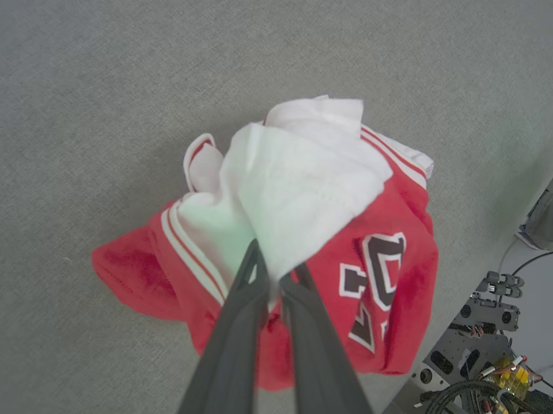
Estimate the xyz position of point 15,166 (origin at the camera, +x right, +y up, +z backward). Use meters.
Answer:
(-0.191, 0.030, -0.198)

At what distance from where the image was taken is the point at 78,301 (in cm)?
19.9

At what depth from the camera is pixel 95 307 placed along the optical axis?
0.662 feet

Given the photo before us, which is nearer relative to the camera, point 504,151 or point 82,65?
point 82,65

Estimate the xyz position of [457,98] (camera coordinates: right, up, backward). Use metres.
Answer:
(0.201, 0.121, -0.304)

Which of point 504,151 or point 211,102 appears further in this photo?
point 504,151

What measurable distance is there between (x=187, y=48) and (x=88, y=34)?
7.9 centimetres

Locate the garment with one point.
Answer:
(313,195)

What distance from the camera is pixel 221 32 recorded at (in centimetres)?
24.1

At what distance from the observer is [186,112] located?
227 millimetres

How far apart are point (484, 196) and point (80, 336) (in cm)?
40.0

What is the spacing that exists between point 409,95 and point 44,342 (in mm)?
379

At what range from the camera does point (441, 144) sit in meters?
0.293

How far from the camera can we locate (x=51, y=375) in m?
0.193

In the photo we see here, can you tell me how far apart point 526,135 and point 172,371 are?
17.97 inches

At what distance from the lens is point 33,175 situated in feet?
0.655

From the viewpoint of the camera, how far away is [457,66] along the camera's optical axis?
12.11 inches
